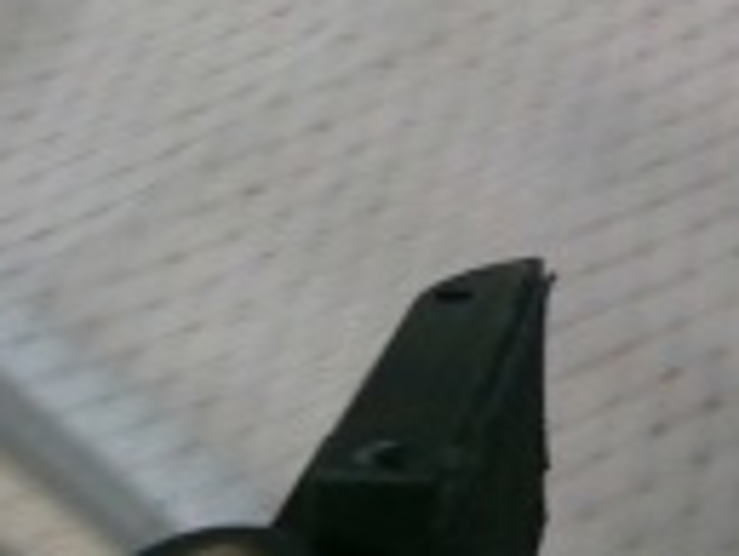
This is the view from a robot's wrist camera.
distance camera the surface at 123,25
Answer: About 7.8 inches.
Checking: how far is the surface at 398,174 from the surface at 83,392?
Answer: About 1.9 inches.
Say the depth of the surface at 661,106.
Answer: About 6.7 inches.
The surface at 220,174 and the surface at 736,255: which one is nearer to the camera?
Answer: The surface at 736,255.
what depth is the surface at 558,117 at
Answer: About 6.8 inches.
